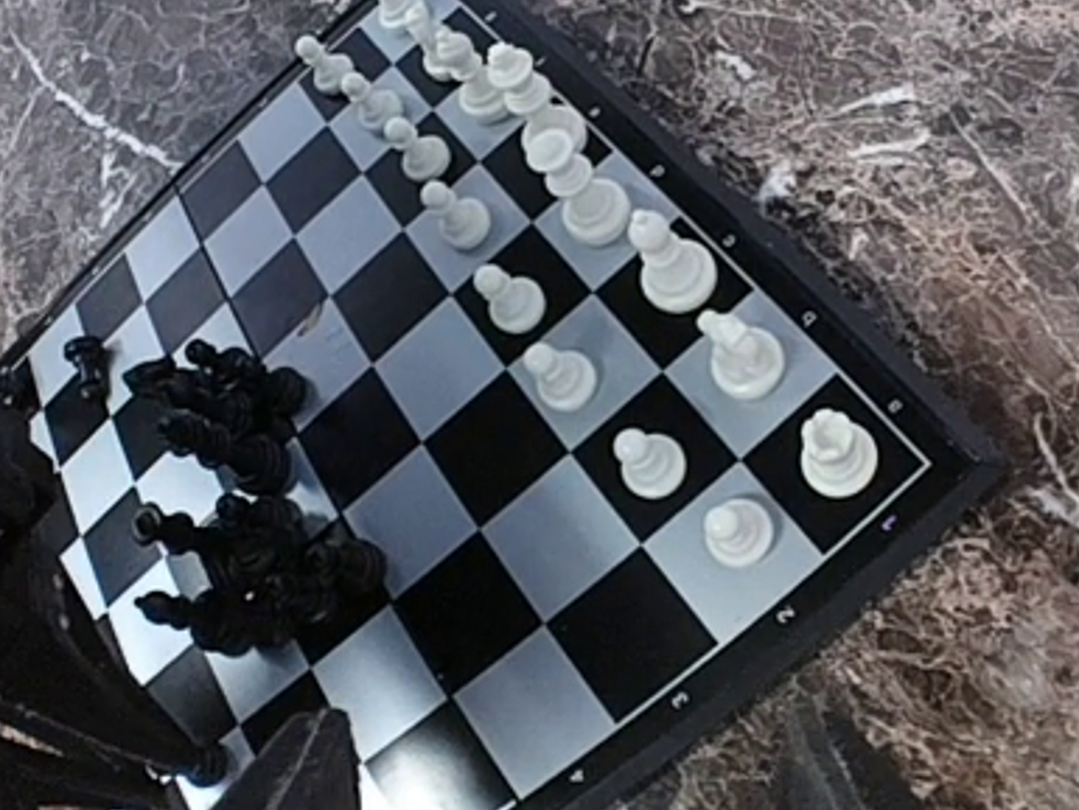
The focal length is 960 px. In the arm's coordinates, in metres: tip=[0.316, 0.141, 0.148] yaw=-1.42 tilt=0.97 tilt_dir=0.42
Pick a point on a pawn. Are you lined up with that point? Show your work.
Pawn: pixel (461, 214)
Where the gripper would land, going straight down: (776, 735)
Gap right in the image ~ -0.078 m
Gap up in the image ~ 0.147 m
Image right, in the arm's axes = (cos(yaw), sin(yaw)) = (cos(-1.42), sin(-1.42)) = (0.150, -0.989)
Image up, in the arm's axes = (-sin(yaw), cos(yaw)) = (0.989, 0.150)
Move = gap right * image right + gap up * image up = -0.078 * (0.150, -0.989) + 0.147 * (0.989, 0.150) = (0.134, 0.099) m
New position = tip + move = (0.316, 0.141) + (0.134, 0.099) = (0.450, 0.240) m
Length of the move = sqrt(0.134**2 + 0.099**2) = 0.167 m
Lined up (within 0.02 m)? 0.167 >= 0.02, so no
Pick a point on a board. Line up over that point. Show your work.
Board: pixel (553, 637)
Where the gripper would land, going straight down: (776, 735)
Gap right in the image ~ -0.052 m
Gap up in the image ~ 0.027 m
Image right, in the arm's axes = (cos(yaw), sin(yaw)) = (cos(-1.42), sin(-1.42)) = (0.150, -0.989)
Image up, in the arm's axes = (-sin(yaw), cos(yaw)) = (0.989, 0.150)
Move = gap right * image right + gap up * image up = -0.052 * (0.150, -0.989) + 0.027 * (0.989, 0.150) = (0.019, 0.055) m
New position = tip + move = (0.316, 0.141) + (0.019, 0.055) = (0.335, 0.196) m
Length of the move = sqrt(0.019**2 + 0.055**2) = 0.058 m
Already lined up (within 0.02 m)? 0.058 >= 0.02, so no
